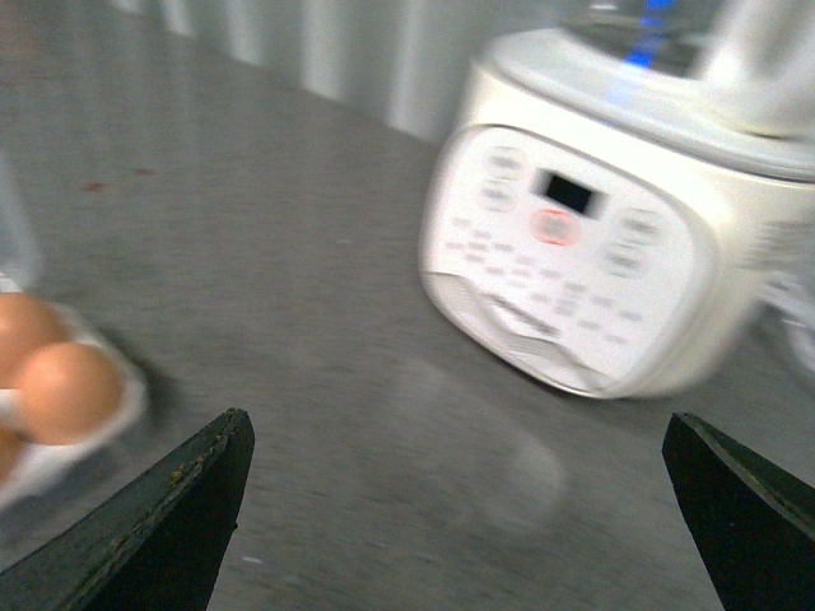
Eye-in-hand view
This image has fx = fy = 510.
Looking through the camera, the smooth brown egg seen at x=13, y=446 is about 212 millimeters away.
In image space, the end effector points at the smooth brown egg seen at x=13, y=446 after moving down.
Measured sideways from the fingers, the position of the smooth brown egg seen at x=13, y=446 is 175 millimeters left.
